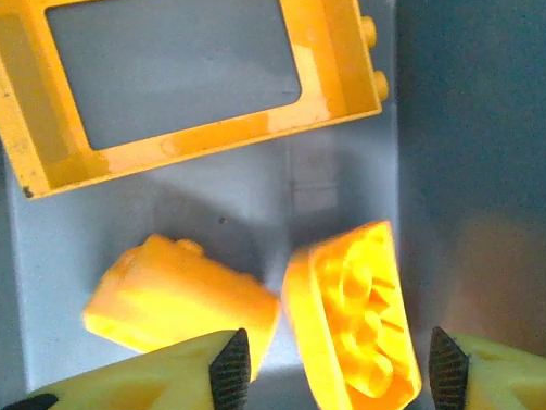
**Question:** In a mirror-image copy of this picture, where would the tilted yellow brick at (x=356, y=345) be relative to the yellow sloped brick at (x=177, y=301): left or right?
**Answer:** left

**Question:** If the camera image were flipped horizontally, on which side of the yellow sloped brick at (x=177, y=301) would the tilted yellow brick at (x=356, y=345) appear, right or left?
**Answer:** left

